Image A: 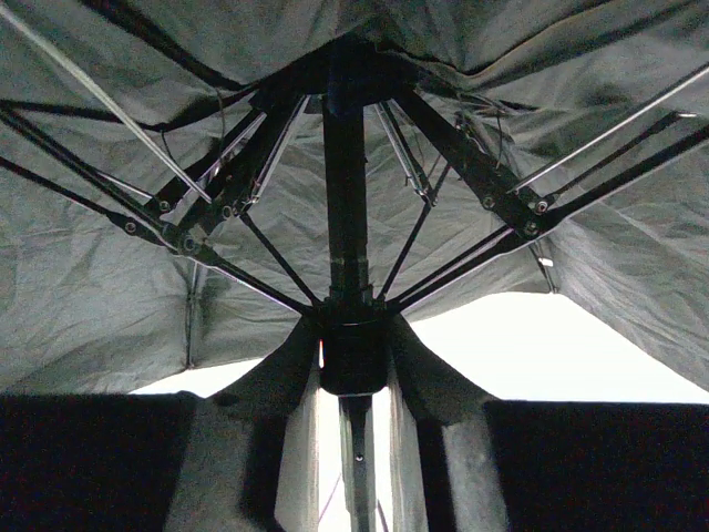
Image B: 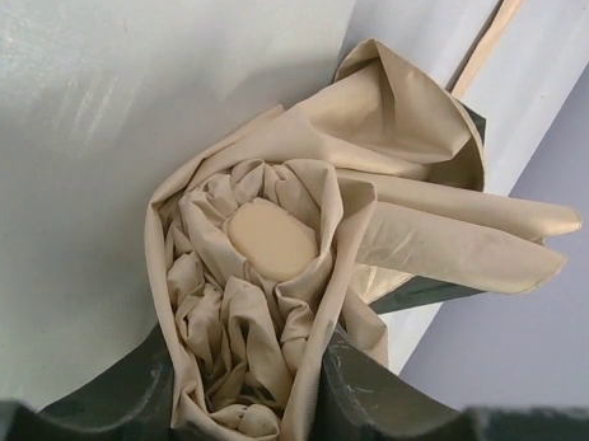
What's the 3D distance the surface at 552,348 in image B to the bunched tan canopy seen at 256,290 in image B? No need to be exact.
It's about 746 mm.
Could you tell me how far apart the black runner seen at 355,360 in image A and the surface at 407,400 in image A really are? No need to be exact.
They're about 54 mm apart.
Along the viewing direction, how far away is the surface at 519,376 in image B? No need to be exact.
744 mm or so.
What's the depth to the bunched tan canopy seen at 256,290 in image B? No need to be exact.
Approximately 114 mm.
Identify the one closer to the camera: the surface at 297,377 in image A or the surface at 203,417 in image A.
I'd say the surface at 203,417 in image A.
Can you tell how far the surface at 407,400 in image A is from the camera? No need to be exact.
75 mm, roughly.
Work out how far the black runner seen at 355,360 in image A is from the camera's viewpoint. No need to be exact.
The depth is 128 mm.
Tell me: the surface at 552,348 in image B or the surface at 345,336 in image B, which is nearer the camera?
The surface at 345,336 in image B, it seems.
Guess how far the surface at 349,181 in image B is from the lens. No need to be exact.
141 mm, roughly.
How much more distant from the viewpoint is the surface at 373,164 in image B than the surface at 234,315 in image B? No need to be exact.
The gap is 47 mm.
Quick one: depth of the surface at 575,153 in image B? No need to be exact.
Looks like 741 mm.
